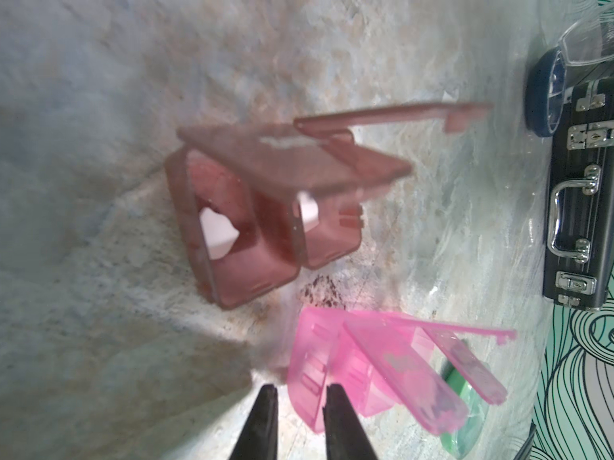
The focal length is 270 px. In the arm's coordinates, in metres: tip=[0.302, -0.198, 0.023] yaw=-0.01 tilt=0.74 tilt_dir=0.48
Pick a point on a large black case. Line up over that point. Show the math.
Large black case: pixel (603, 109)
Where the gripper would land: (274, 367)
Gap right in the image ≈ 0.405 m
Gap up in the image ≈ 0.155 m
Image right, in the arm's axes = (cos(yaw), sin(yaw)) = (cos(-0.01), sin(-0.01)) = (1.000, -0.010)
Image up, in the arm's axes = (-sin(yaw), cos(yaw)) = (0.010, 1.000)
Move = gap right × image right + gap up × image up = 0.405 × (1.000, -0.010) + 0.155 × (0.010, 1.000) = (0.407, 0.151) m
Goal = tip + move = (0.302, -0.198) + (0.407, 0.151) = (0.709, -0.047) m
Distance to move = √(0.407² + 0.151²) = 0.434 m
Lined up to begin with (within 0.02 m)? 0.434 ≥ 0.02, so no
